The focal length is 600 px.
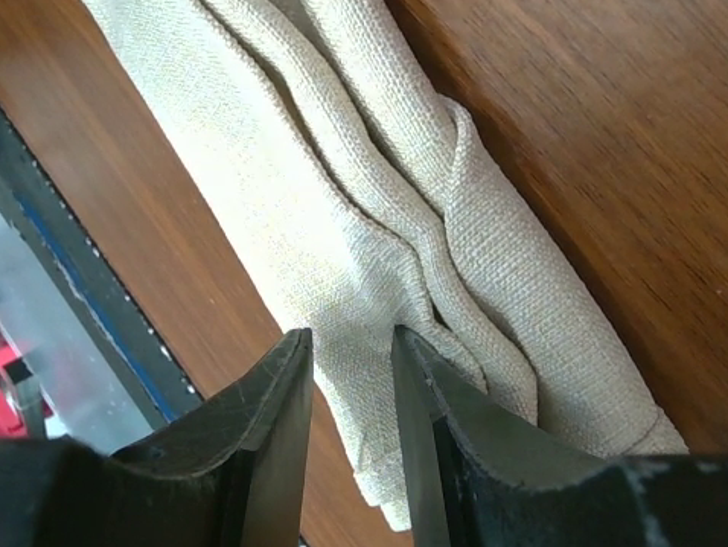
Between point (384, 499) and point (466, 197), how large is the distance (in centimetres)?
8.6

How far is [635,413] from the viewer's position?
0.358 ft

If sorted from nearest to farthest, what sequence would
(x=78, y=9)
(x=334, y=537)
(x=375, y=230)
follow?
(x=375, y=230), (x=78, y=9), (x=334, y=537)

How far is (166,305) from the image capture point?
28.7 cm

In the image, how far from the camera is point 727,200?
0.087 metres

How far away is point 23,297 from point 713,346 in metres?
0.576

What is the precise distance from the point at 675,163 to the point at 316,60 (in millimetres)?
67

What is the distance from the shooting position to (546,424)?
12.1 centimetres

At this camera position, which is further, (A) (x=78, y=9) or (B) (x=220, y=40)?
(A) (x=78, y=9)

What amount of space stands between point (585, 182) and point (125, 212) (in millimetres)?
221

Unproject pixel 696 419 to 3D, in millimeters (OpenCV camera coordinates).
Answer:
(60, 26, 108)

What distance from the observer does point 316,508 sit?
0.890ft

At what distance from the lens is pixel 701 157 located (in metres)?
0.087

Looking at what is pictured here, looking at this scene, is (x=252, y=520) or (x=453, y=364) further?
(x=453, y=364)

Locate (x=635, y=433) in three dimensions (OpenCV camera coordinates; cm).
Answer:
(5.0, 2.9, 11.0)

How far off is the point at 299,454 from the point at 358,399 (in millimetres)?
38

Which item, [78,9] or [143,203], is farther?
[143,203]

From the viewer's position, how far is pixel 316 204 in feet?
0.428

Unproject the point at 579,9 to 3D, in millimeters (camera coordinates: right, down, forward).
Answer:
(33, -40, 90)

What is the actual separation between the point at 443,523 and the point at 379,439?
0.082 metres

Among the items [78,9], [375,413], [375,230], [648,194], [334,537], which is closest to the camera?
[648,194]

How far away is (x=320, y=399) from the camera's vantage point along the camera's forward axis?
215 mm

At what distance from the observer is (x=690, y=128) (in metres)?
0.086
